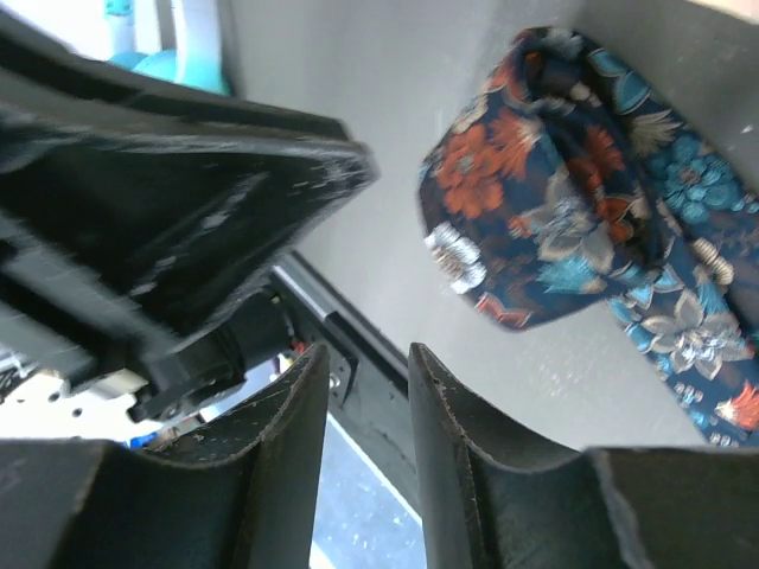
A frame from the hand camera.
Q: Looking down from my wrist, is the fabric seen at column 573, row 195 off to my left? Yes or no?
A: No.
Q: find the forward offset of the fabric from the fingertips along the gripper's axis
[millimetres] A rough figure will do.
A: 31 mm forward.
